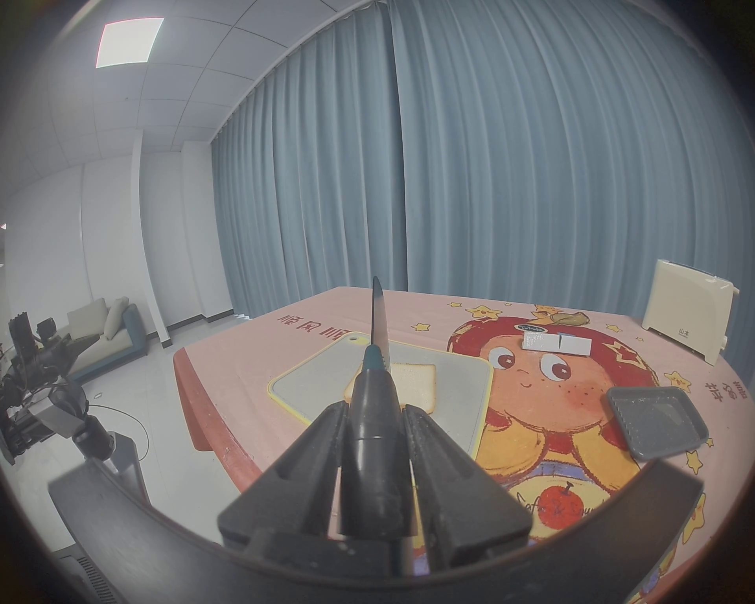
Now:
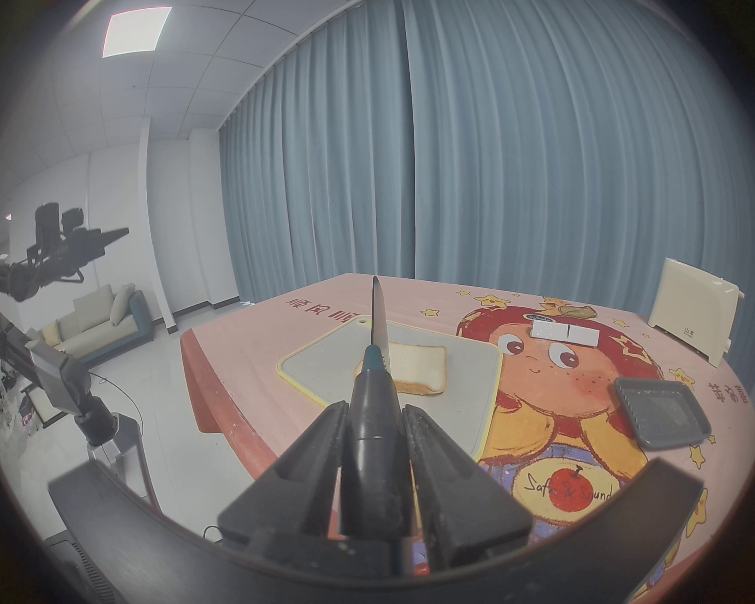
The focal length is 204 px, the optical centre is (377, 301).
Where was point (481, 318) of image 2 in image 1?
[472, 331]
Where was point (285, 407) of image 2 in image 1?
[276, 429]
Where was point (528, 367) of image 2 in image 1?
[519, 381]
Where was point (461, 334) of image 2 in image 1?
[452, 349]
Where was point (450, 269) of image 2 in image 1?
[442, 279]
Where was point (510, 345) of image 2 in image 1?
[501, 358]
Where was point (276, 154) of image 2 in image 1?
[268, 167]
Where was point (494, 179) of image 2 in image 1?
[483, 188]
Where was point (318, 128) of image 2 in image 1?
[309, 141]
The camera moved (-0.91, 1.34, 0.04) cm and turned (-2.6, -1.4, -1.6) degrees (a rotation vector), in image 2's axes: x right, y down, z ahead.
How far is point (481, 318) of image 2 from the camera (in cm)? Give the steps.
In image 1: (472, 331)
Lens distortion: small
Corrected for the turn = (472, 331) rotated by (2.6, 1.4, 1.6) degrees = (477, 325)
Parallax in y = 325 - 318 = 7 px, too small to triangulate
Depth by eye ~ 35.4 cm
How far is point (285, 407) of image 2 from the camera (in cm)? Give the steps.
In image 1: (276, 429)
Lens distortion: too large to triangulate
Depth by eye ~ 18.6 cm
